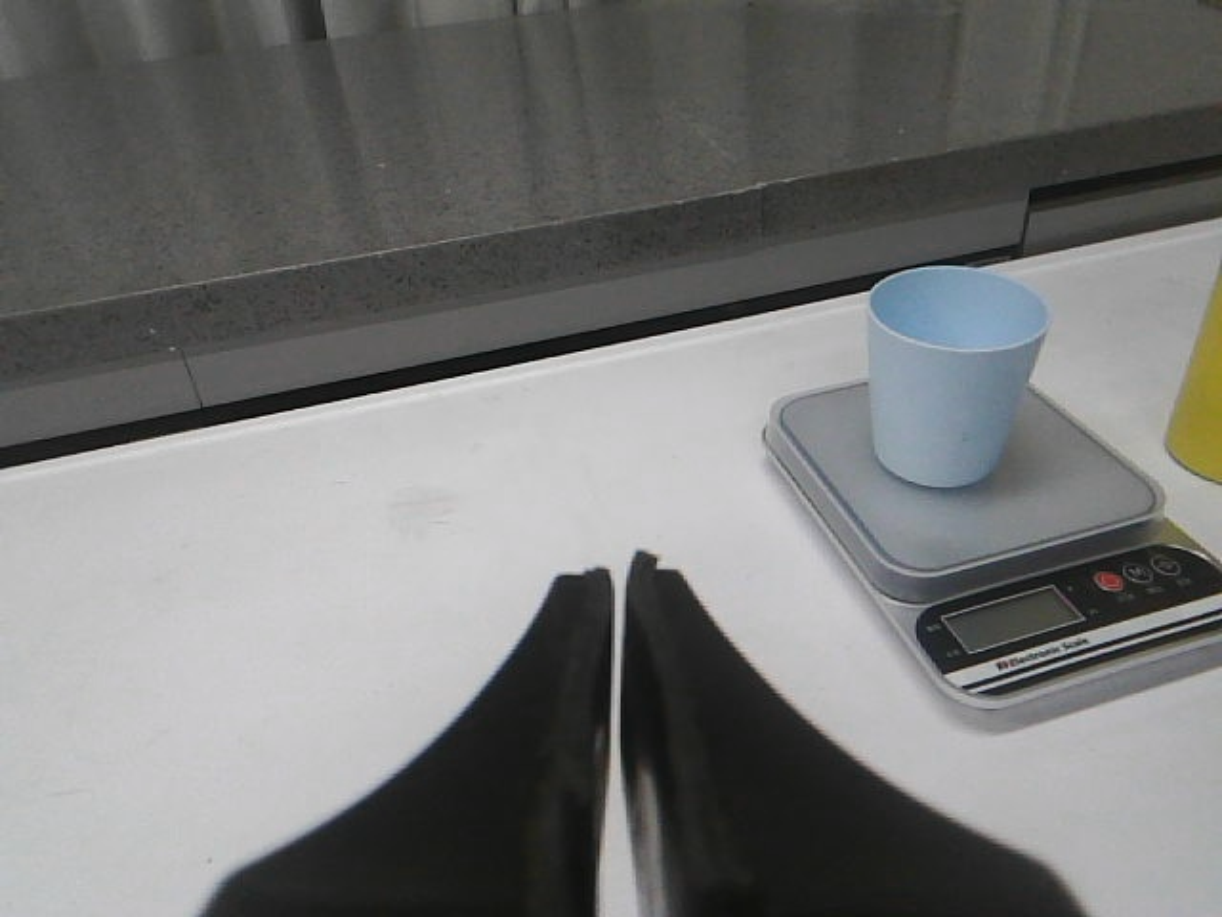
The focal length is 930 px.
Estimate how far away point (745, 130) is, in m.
0.696
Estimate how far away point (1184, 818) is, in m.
0.337
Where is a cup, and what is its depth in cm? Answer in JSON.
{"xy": [957, 329], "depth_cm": 44.1}
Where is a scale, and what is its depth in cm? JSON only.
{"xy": [1037, 581], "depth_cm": 40.8}
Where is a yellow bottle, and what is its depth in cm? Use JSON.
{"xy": [1194, 434], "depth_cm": 48.9}
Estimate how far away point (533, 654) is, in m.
0.095
